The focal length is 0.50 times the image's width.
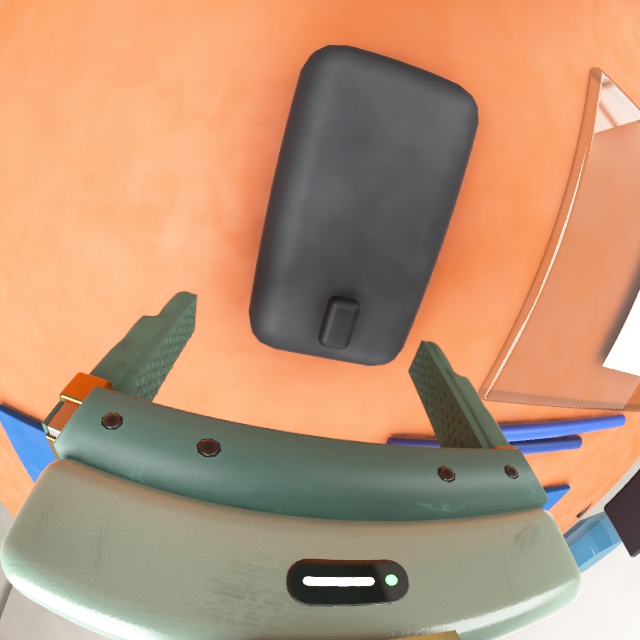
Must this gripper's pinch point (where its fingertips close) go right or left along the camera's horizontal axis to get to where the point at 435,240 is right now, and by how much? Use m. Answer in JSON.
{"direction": "right", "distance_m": 0.066}

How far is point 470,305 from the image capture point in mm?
216

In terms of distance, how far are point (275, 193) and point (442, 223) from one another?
87mm

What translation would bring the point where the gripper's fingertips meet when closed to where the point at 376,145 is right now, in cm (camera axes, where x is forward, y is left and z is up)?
(-2.0, -3.1, 8.9)

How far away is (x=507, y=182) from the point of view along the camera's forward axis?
0.577ft

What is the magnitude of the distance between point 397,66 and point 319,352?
0.160 meters

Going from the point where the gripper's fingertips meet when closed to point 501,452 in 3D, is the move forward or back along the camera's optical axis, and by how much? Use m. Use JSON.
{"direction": "back", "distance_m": 0.082}

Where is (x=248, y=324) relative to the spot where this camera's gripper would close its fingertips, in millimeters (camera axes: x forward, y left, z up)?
(64, 44, 4)

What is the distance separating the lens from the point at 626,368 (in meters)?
0.241

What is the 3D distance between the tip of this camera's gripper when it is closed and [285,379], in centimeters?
9.6

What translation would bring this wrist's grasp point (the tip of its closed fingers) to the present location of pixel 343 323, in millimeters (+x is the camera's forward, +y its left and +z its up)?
(10, -17, 6)

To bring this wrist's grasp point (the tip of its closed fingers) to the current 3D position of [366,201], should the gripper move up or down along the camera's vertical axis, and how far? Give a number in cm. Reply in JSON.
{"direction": "up", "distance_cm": 6.4}

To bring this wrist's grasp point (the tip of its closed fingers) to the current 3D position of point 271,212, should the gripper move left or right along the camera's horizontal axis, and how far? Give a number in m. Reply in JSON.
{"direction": "left", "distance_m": 0.019}

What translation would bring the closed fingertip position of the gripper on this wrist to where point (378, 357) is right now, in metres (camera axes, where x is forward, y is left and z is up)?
(0.034, -0.040, -0.015)

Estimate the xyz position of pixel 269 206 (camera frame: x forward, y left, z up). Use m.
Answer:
(0.156, 0.026, 0.058)

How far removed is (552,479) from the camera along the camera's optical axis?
353 mm

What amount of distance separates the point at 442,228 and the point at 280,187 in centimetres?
8.6

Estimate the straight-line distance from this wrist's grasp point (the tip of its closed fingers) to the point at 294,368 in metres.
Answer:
0.088

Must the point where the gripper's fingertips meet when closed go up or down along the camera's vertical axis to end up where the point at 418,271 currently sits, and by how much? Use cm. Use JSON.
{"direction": "up", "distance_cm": 3.3}

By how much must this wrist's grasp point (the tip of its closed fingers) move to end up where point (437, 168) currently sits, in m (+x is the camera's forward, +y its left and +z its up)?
(-0.015, -0.063, 0.082)
